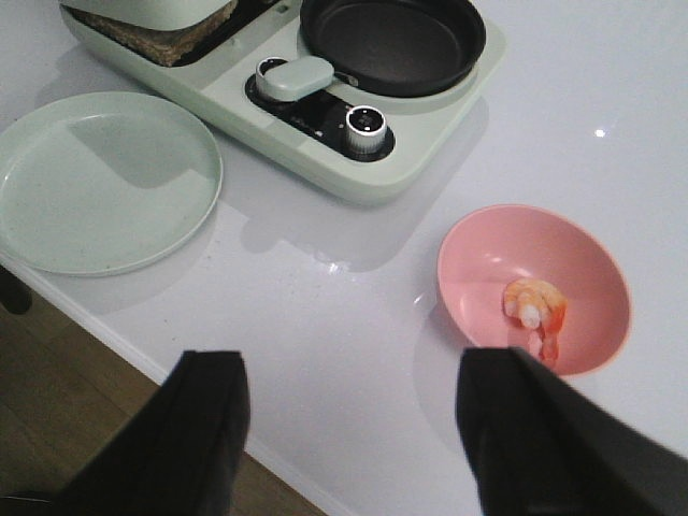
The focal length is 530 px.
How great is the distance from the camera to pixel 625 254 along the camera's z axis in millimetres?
457

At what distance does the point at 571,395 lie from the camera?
9.7cm

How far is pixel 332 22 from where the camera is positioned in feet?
1.615

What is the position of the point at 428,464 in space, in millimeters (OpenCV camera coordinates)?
(58, 144, 350)

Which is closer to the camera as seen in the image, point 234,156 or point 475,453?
point 475,453

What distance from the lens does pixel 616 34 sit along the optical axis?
2.053ft

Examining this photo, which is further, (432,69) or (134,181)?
(432,69)

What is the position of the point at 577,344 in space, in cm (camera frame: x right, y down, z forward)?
(16.6, 6.9, 37.3)

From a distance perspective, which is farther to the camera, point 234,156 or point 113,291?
point 234,156

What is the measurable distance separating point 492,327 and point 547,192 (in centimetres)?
16.0

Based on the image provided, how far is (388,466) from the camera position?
34.8 centimetres

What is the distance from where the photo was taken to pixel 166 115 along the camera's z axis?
46.6 centimetres

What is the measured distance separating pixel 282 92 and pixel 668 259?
0.353 metres

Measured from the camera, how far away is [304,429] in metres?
0.354

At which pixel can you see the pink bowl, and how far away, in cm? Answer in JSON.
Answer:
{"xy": [483, 259], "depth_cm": 41.0}

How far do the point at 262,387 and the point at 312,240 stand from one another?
0.126 metres

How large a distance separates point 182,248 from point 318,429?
0.568 feet

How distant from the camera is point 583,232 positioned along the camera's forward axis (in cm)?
38.9
